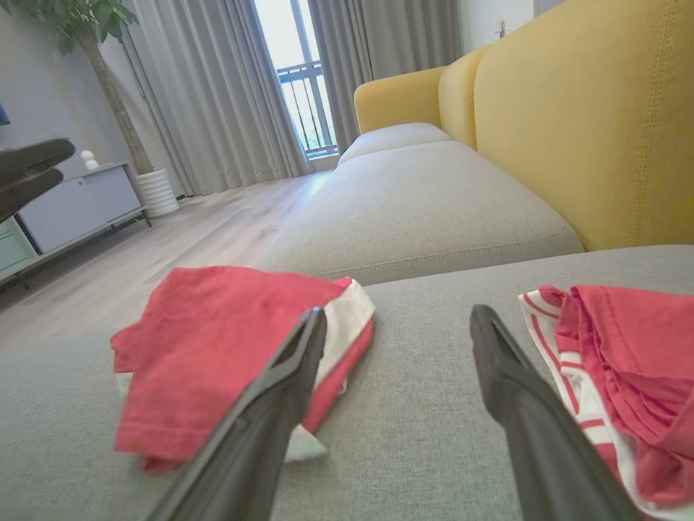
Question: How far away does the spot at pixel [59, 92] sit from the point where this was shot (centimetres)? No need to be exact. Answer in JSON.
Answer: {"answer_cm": 280}

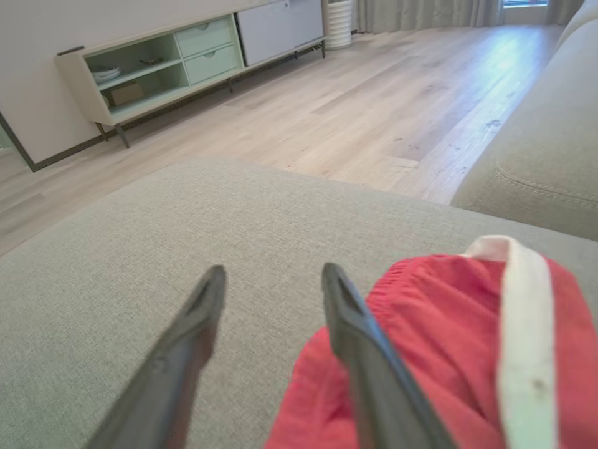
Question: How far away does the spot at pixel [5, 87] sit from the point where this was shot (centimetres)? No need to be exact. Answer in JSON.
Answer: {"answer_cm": 147}

